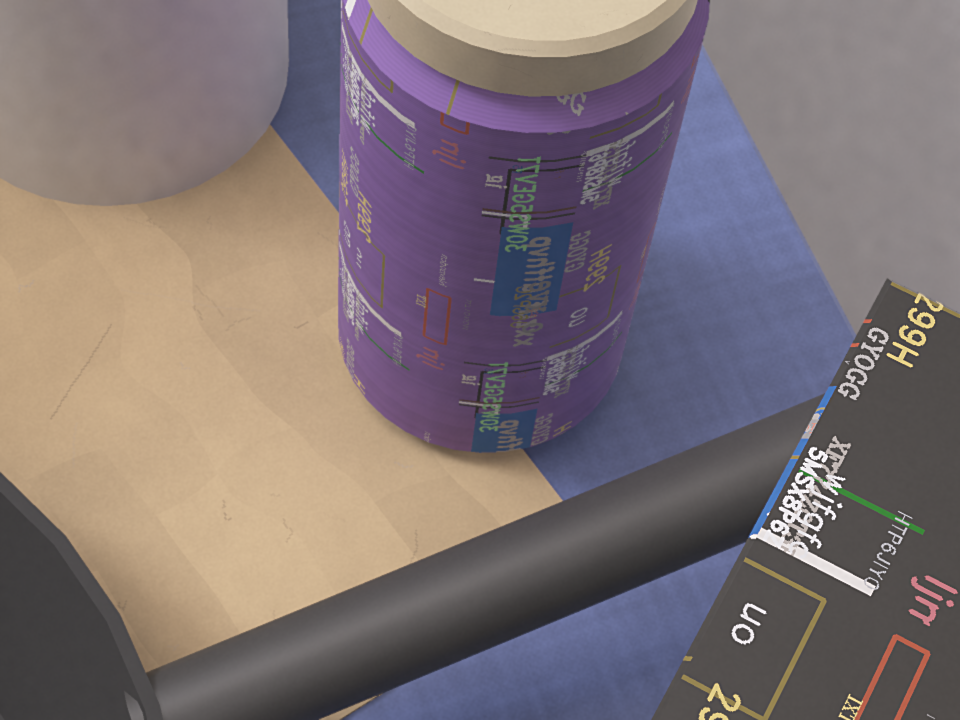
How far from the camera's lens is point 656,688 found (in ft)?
1.463

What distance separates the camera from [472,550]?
39.8 centimetres

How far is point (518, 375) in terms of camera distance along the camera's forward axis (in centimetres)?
43.4

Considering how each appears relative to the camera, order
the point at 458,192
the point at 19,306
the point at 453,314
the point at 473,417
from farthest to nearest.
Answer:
the point at 19,306
the point at 473,417
the point at 453,314
the point at 458,192

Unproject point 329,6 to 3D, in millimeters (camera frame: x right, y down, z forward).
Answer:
(-41, -96, 538)

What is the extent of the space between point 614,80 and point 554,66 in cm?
1.4

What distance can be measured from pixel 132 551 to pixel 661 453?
0.415ft

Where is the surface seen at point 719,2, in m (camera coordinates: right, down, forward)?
(0.159, -0.237, 1.320)

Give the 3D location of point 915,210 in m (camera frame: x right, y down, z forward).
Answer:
(0.248, -0.085, 1.134)

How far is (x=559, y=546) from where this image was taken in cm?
39.4

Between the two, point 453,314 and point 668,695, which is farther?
point 453,314

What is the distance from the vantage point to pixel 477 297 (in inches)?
16.00

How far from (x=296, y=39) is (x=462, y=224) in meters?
0.164

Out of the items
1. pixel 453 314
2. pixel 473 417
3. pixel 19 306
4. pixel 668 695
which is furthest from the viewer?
pixel 19 306

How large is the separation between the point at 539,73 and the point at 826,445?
13.2 centimetres

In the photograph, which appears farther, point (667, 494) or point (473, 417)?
point (473, 417)

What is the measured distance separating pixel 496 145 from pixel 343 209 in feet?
0.233

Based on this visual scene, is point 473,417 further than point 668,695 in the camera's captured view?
Yes

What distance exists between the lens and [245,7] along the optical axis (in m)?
0.464

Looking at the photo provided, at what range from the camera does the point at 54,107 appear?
465 millimetres

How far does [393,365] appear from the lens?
44.5 centimetres

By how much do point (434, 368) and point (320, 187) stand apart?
0.299 feet

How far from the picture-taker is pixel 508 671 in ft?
1.462
